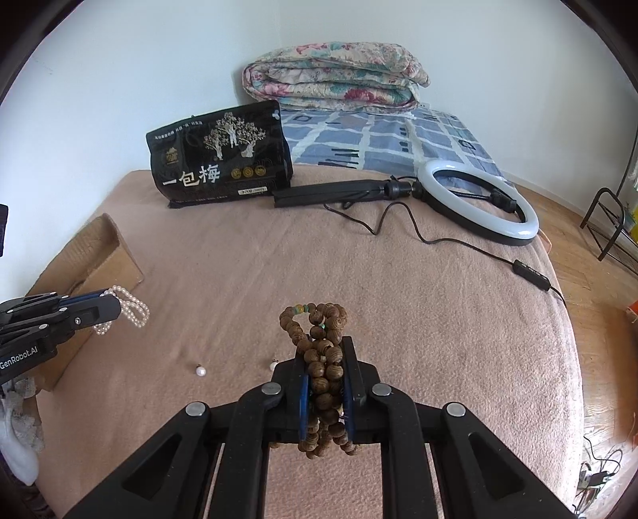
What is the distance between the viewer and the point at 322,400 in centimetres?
8.8

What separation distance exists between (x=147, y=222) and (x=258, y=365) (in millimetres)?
348

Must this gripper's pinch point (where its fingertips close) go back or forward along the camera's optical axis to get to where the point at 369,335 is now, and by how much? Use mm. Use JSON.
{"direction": "forward", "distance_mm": 86}

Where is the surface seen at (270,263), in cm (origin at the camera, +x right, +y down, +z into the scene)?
(-5.9, -1.6, 27.7)

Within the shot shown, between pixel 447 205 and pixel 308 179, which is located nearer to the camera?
pixel 447 205

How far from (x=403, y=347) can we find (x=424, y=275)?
0.10 metres

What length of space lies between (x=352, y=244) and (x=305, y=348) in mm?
211

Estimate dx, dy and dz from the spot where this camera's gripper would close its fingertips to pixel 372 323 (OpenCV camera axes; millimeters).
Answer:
(46, 7, 95)

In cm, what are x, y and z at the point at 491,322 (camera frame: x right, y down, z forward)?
(18.2, 4.8, 21.5)

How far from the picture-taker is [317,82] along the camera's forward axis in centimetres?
74.9

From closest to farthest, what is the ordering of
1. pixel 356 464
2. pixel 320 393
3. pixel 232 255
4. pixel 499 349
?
pixel 320 393
pixel 356 464
pixel 499 349
pixel 232 255

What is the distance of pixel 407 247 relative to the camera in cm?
28.8

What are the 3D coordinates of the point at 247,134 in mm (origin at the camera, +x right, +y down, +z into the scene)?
(-108, -207, 301)

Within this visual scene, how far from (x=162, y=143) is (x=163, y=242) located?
0.548ft

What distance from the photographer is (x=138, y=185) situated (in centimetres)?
45.3

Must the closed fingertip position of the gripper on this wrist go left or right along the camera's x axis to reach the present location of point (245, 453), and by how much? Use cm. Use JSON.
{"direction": "left", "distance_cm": 2.1}

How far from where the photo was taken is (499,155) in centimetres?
106.9

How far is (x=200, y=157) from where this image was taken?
317 mm

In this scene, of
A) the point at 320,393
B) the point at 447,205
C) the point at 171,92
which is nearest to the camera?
the point at 320,393

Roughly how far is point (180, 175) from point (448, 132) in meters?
0.91

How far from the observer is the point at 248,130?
0.973ft

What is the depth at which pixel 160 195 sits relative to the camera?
409mm

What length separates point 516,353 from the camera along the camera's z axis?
0.19 meters

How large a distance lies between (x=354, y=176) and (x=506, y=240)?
0.27 meters

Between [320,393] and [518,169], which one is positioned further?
[518,169]

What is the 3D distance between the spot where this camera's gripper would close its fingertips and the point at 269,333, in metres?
0.10
